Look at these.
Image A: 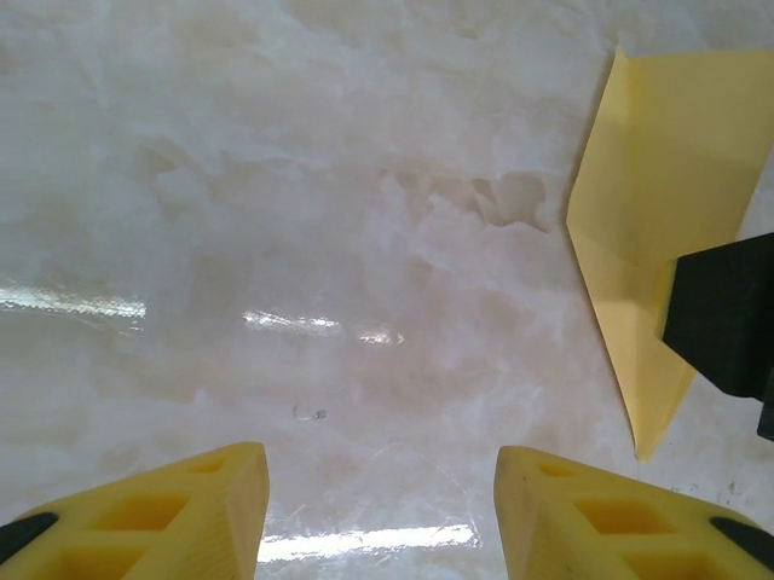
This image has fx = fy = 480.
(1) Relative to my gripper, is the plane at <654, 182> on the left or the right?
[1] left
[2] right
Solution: 2
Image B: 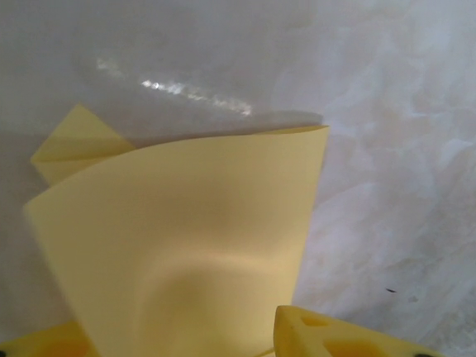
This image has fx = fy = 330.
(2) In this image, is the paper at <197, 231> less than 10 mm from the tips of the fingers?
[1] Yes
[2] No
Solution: 2
